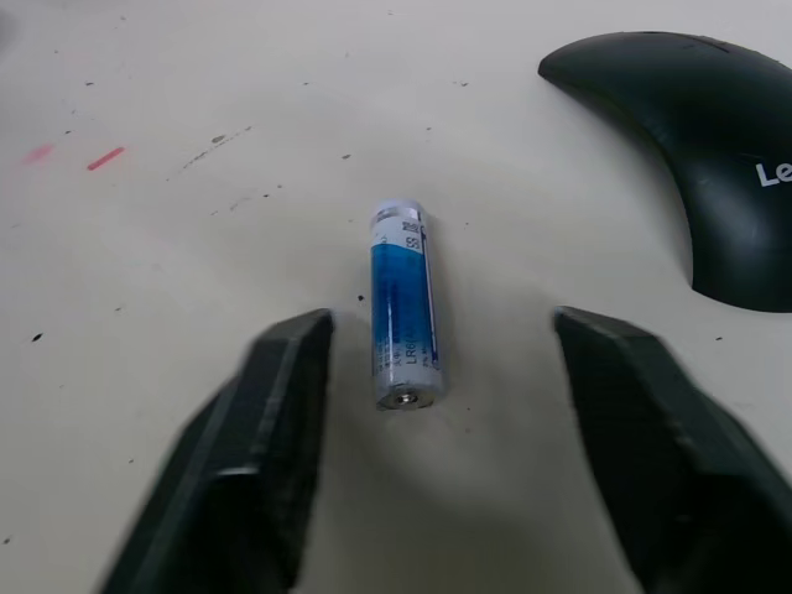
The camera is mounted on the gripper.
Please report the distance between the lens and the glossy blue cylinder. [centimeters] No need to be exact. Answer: 10
